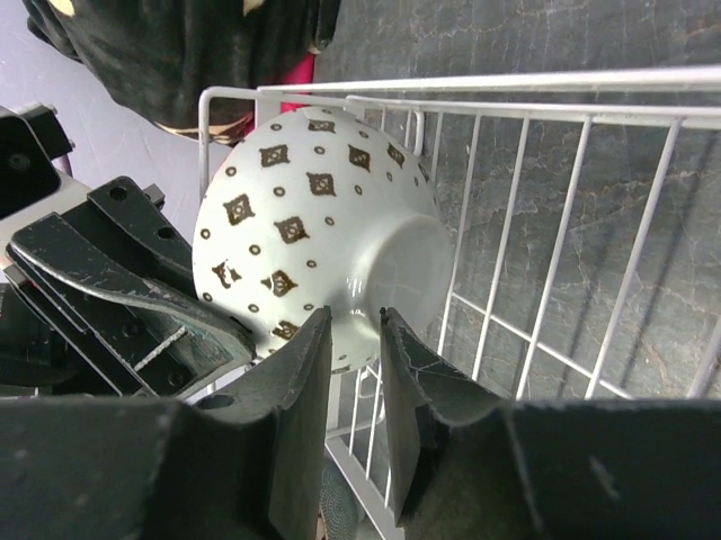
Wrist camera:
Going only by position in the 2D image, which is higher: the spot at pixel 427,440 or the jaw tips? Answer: the jaw tips
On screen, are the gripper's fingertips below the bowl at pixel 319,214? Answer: yes
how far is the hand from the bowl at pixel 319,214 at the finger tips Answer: 3.8 centimeters
